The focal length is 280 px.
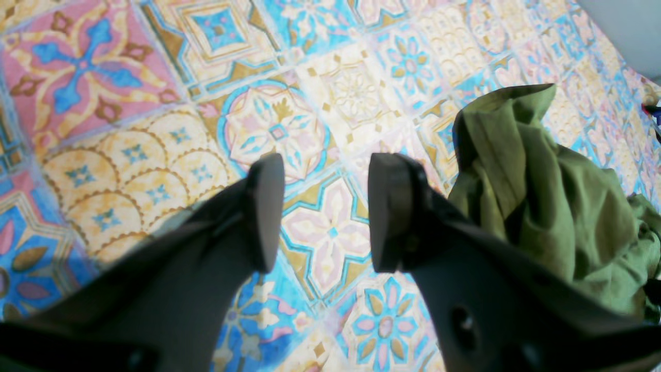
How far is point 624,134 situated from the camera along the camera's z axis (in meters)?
0.549

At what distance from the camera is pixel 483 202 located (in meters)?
0.271

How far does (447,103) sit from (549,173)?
12.6 centimetres

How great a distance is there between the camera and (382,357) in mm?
220

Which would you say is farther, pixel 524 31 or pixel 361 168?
pixel 524 31

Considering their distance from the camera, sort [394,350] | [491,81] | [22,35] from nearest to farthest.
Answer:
[22,35] < [394,350] < [491,81]

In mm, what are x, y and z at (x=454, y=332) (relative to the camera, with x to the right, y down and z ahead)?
(33, 39, 76)

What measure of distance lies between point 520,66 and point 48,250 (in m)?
0.543

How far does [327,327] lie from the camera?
20.5 cm

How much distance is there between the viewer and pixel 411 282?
246 millimetres

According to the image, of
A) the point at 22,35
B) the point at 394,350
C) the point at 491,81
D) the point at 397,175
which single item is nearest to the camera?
the point at 397,175

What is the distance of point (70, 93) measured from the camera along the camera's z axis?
0.166 meters

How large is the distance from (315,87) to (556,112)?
41.3 centimetres

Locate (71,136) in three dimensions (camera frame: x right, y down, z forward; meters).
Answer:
(-0.155, -0.031, 0.162)

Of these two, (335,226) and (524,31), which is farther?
(524,31)

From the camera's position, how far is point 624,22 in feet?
1.922

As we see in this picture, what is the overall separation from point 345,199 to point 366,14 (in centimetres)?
19.8

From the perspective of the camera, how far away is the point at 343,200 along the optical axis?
23.3 cm

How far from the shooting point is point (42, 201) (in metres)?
0.151

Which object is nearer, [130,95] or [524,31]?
[130,95]

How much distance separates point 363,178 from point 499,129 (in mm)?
145

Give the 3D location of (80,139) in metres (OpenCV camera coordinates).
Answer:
(-0.151, -0.029, 0.164)

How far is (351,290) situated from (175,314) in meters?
0.171
